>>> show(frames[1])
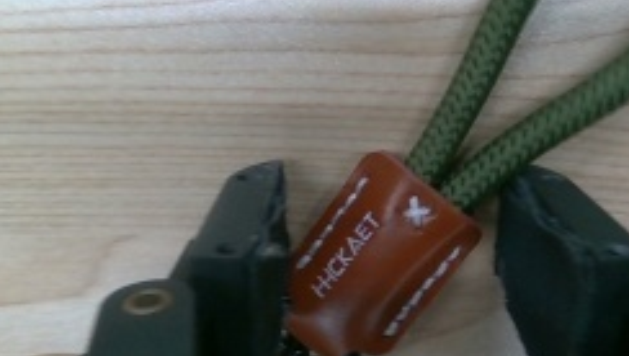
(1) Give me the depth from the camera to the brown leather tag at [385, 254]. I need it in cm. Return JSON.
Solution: {"result_cm": 9.4}
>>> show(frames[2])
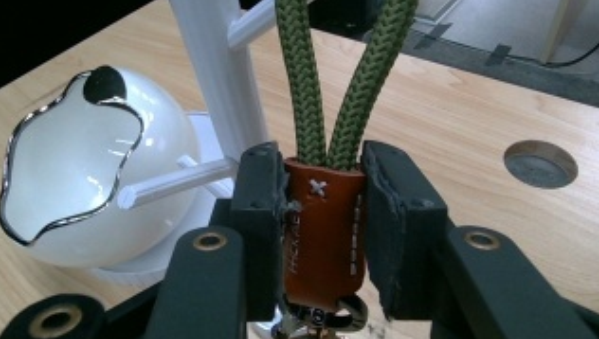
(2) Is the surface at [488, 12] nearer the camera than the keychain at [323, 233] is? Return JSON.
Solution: {"result": false}
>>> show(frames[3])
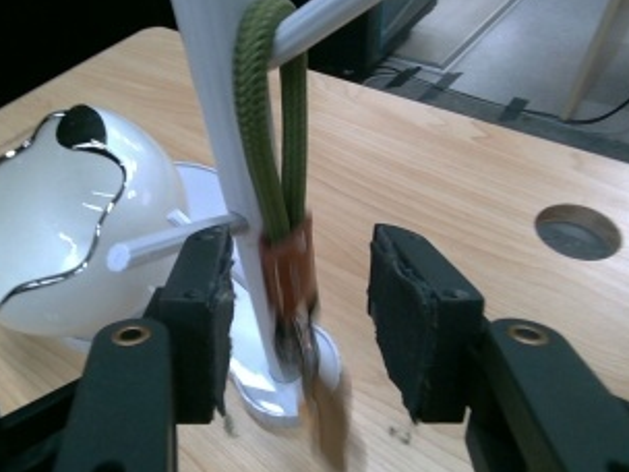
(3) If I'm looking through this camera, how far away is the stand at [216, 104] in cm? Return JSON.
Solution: {"result_cm": 11.3}
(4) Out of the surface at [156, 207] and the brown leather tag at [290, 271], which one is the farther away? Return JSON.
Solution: {"result": "surface at [156, 207]"}
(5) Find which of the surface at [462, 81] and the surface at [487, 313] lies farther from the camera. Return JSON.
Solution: {"result": "surface at [462, 81]"}
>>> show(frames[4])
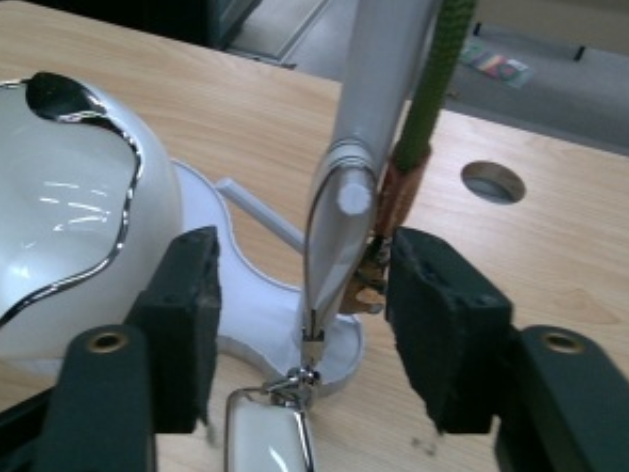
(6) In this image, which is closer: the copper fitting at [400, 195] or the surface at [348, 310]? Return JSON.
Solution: {"result": "copper fitting at [400, 195]"}
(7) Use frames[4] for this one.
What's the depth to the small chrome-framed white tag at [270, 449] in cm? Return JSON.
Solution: {"result_cm": 20.0}
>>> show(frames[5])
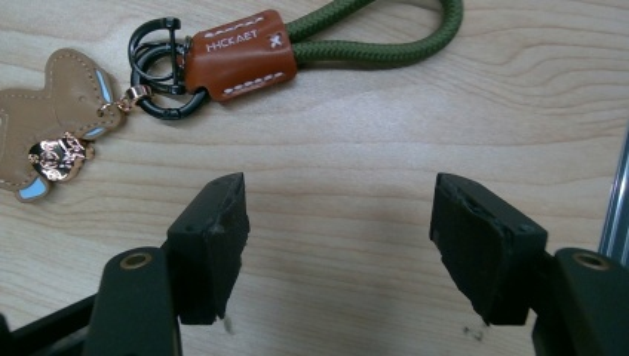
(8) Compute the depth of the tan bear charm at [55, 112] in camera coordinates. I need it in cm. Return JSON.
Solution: {"result_cm": 11.5}
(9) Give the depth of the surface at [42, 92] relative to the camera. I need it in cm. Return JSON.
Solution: {"result_cm": 11.5}
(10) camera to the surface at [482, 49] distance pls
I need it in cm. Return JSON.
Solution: {"result_cm": 12.5}
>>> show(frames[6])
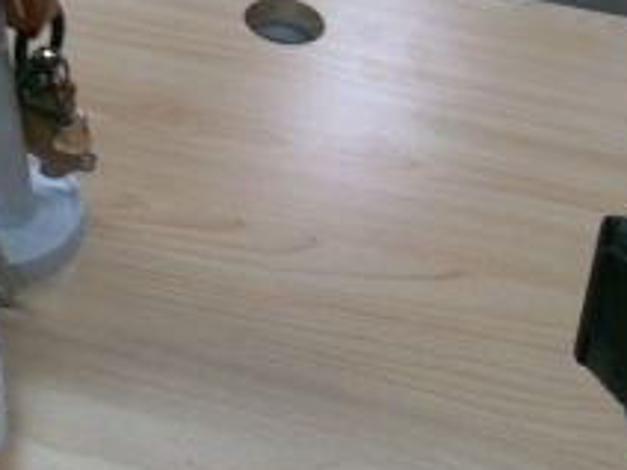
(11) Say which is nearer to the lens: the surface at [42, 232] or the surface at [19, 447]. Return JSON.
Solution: {"result": "surface at [19, 447]"}
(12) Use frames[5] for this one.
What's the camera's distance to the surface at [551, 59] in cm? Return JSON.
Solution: {"result_cm": 12.7}
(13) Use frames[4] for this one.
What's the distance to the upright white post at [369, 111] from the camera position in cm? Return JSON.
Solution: {"result_cm": 13.7}
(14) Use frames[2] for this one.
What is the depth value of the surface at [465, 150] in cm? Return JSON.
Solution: {"result_cm": 33.4}
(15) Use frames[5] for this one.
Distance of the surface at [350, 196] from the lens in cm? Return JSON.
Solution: {"result_cm": 12.4}
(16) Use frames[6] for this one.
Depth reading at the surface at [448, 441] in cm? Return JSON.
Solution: {"result_cm": 24.6}
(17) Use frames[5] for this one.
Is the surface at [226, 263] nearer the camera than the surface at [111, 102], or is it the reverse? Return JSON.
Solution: {"result": "surface at [226, 263]"}
